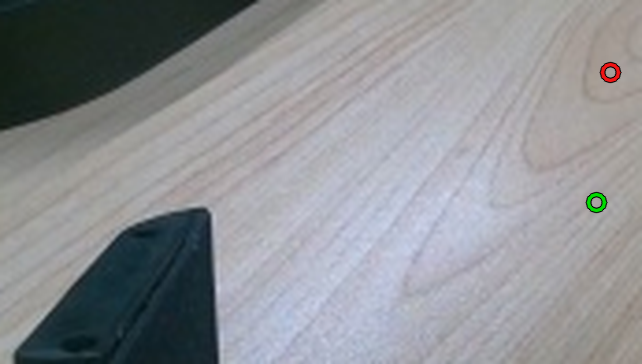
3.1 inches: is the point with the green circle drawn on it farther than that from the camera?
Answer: Yes.
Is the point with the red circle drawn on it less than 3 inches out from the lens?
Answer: No.
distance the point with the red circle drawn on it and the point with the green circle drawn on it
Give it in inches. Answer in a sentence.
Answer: The distance separating the point with the red circle drawn on it and the point with the green circle drawn on it is roughly 1.8 inches.
